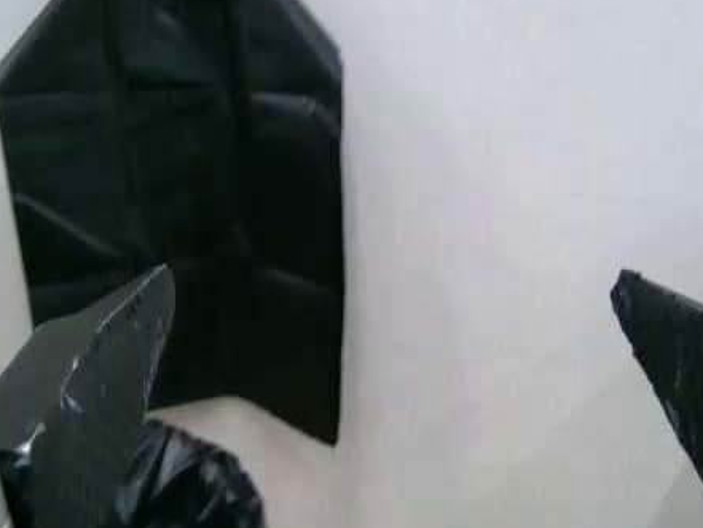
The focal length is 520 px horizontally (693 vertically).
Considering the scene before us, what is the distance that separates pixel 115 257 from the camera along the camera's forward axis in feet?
1.504

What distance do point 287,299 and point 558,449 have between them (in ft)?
1.021

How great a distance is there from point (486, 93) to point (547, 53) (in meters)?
0.057

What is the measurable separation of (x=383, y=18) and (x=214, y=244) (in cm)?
21.6

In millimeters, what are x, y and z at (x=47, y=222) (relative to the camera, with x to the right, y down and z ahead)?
(-261, -27, 429)

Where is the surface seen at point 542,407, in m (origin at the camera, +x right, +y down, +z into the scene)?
(0.195, 0.110, 0.531)

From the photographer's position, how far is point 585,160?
0.475 metres

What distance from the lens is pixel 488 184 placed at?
0.480 meters

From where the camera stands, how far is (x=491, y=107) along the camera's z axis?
0.465 metres

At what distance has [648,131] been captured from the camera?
1.540 ft

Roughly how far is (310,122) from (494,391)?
281mm

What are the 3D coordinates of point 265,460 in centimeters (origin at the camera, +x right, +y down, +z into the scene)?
(-9.3, 15.8, 54.7)

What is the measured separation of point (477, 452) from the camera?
1.780 ft

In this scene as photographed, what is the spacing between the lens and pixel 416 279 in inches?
19.71

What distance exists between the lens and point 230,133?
0.455 metres

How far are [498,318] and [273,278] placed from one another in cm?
22.2

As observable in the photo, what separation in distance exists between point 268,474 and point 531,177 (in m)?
0.351

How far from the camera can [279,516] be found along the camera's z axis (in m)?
0.563
